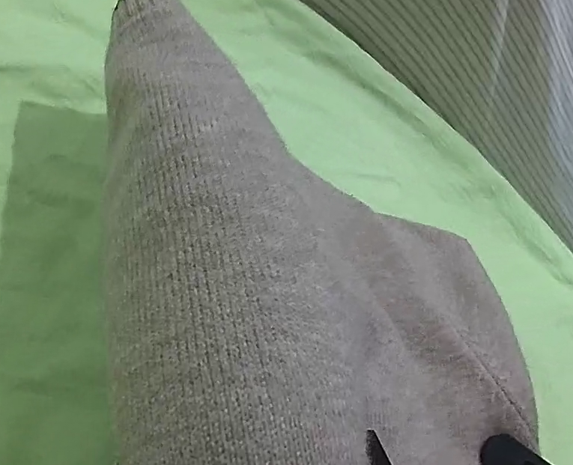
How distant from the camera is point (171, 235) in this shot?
0.107m

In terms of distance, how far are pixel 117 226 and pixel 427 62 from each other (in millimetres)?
409

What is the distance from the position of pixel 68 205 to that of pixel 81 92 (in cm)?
8.2

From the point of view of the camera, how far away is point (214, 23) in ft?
1.110

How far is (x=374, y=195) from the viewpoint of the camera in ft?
1.163

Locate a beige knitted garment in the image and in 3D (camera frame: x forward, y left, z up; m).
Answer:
[234, 344], at (0.091, 0.011, -0.022)

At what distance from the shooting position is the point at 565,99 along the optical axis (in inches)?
18.74

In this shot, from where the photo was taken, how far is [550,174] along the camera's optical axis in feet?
1.807

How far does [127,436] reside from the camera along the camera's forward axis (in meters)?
0.086

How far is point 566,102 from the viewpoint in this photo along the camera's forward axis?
18.88 inches

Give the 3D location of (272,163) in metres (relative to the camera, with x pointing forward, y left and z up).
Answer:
(0.130, 0.004, 0.020)

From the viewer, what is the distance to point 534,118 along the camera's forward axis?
19.14 inches

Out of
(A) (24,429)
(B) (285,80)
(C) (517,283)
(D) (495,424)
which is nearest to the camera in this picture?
(A) (24,429)

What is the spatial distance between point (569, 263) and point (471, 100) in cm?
35.2

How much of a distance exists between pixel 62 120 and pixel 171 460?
18.5cm

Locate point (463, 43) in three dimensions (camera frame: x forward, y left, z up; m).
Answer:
(0.416, -0.178, 0.197)

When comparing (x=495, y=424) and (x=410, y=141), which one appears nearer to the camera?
(x=495, y=424)

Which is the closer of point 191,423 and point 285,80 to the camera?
point 191,423
